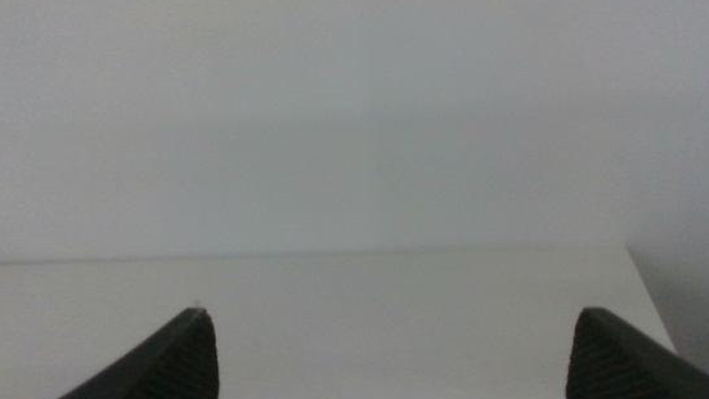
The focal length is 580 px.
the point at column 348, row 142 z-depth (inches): 24
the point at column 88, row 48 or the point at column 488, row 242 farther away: point at column 488, row 242
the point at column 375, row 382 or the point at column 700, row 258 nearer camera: point at column 375, row 382
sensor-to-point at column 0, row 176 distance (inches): 26
